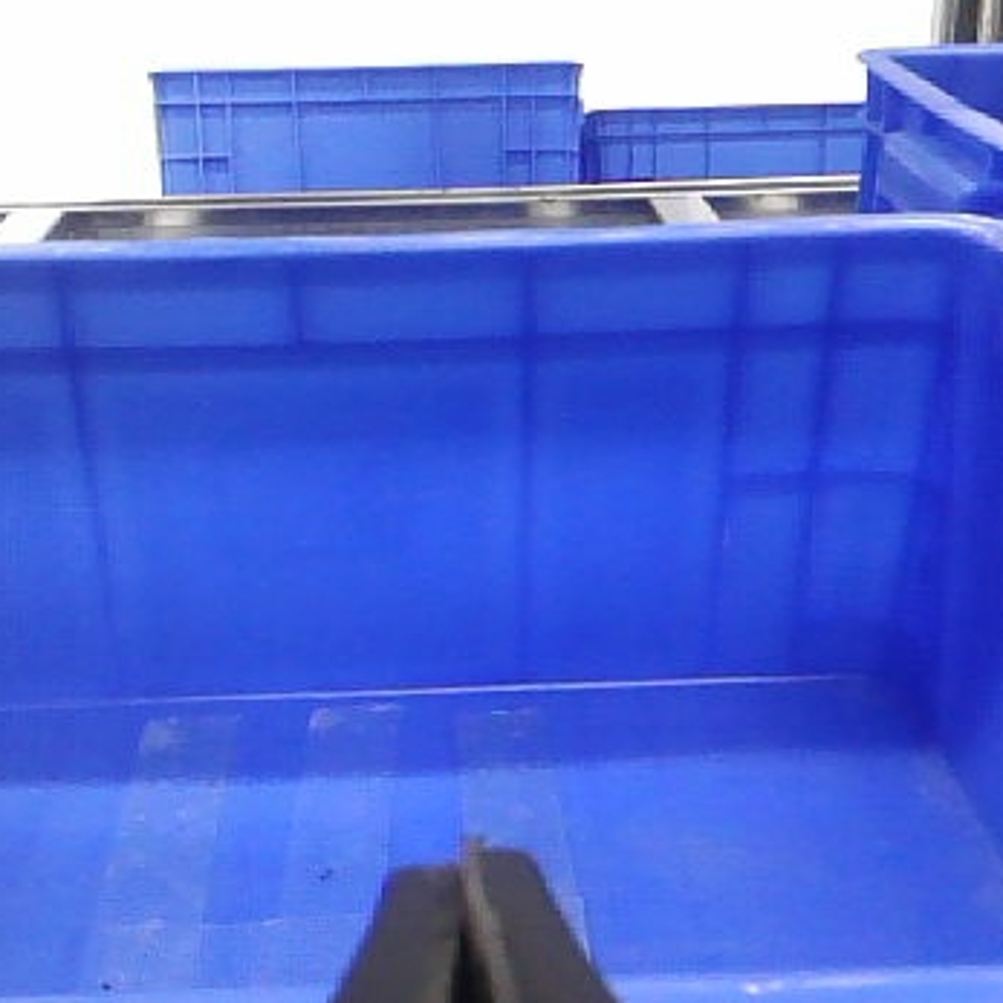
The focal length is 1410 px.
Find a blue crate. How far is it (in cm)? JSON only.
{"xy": [371, 125], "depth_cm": 108.4}
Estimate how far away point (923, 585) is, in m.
0.435
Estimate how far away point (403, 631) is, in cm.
45.8
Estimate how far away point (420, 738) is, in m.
0.447
